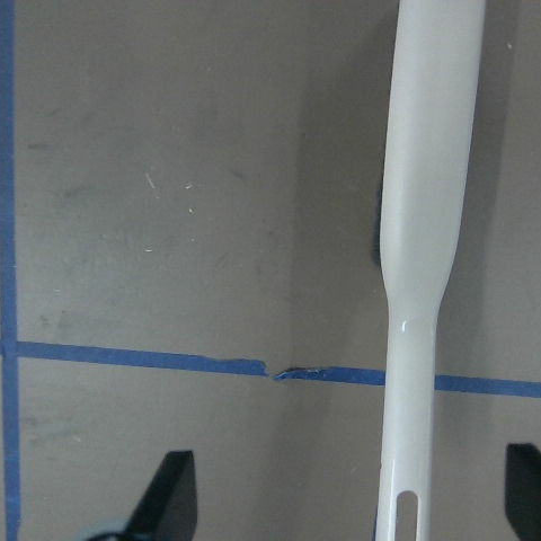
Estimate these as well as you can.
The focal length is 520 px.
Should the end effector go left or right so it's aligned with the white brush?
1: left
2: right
2
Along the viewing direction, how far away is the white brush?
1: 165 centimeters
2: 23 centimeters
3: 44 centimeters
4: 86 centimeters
2
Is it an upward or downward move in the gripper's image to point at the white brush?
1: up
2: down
1
